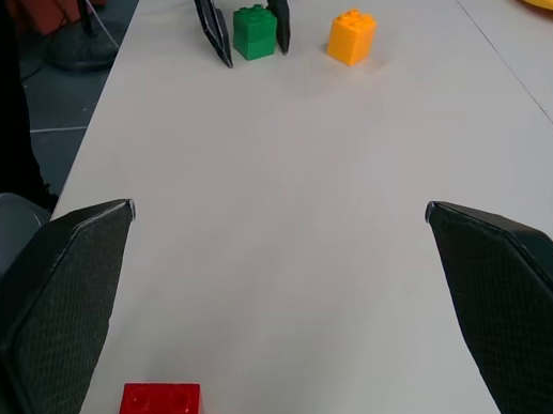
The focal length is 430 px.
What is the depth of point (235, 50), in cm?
41.7
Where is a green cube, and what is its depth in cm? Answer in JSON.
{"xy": [255, 24], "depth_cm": 38.4}
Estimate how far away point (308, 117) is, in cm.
35.0
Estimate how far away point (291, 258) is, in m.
0.251
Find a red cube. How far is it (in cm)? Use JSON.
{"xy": [155, 409], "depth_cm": 16.0}
